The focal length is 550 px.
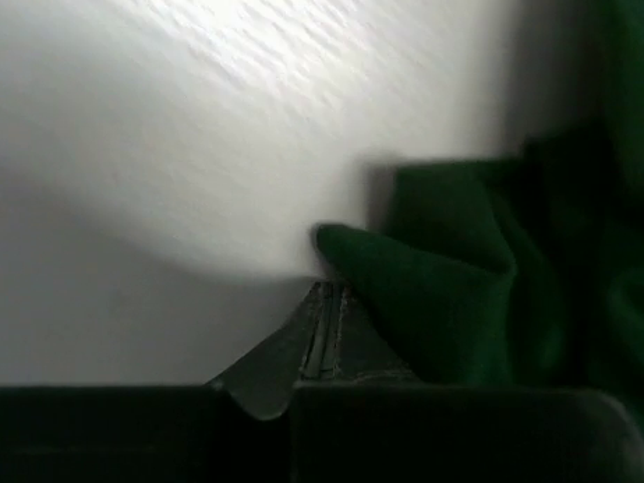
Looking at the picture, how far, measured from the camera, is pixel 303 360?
0.299ft

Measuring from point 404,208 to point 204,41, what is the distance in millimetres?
67

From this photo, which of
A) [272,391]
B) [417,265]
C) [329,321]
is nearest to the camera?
[272,391]

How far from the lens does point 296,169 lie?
5.59 inches

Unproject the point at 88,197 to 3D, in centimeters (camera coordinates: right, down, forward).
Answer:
(-5.3, -1.0, 12.8)

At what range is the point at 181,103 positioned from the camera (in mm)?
129

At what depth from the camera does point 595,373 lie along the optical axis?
13.3 cm

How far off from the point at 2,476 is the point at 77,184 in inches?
4.12

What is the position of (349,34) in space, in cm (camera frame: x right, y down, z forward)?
(0.7, -5.2, 13.6)

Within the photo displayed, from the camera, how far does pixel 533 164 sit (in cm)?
16.0

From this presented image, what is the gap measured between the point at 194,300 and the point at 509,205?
0.297ft

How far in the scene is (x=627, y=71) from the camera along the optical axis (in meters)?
0.13

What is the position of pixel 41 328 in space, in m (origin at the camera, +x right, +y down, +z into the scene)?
(-0.067, 0.021, 0.134)

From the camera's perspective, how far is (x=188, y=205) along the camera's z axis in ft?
0.45

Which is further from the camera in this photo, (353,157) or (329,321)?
(353,157)

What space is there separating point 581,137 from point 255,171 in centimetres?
9.4

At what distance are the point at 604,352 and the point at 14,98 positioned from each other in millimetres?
147

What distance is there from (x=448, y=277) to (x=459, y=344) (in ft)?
0.06

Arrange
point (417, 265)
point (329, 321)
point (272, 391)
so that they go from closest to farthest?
point (272, 391) < point (329, 321) < point (417, 265)

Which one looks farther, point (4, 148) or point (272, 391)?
point (4, 148)

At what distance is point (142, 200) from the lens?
13.2cm

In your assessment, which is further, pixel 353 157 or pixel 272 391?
pixel 353 157

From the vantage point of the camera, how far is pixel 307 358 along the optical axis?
9.2 centimetres
